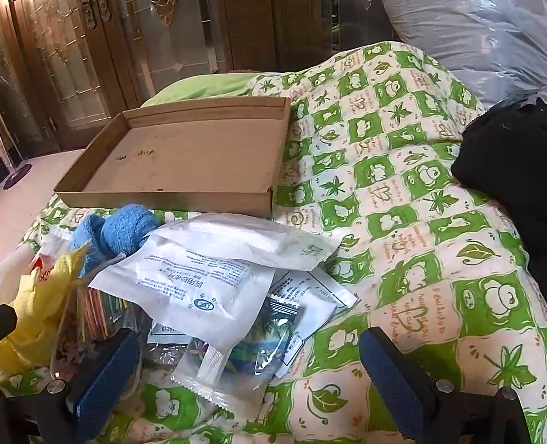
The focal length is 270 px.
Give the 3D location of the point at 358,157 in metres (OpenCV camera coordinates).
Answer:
(0.107, -0.083, 0.324)

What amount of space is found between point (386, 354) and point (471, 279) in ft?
0.275

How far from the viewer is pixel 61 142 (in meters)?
1.534

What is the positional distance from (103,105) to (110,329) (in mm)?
1629

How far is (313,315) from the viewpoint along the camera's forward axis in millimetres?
192

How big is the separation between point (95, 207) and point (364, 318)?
35.0 cm

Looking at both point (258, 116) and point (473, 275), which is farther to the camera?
point (258, 116)

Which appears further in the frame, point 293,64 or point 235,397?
point 293,64

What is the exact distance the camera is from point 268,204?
0.277 metres

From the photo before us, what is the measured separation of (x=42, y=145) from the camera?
1.545 meters

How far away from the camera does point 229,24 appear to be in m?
0.969

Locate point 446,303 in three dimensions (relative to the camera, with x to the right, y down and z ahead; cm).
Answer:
(9.6, 4.1, 12.1)

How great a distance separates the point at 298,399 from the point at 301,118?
383 mm

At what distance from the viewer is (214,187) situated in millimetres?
325

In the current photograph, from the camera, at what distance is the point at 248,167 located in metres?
0.346

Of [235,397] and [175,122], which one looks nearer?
[235,397]

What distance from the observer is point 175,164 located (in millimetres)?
361
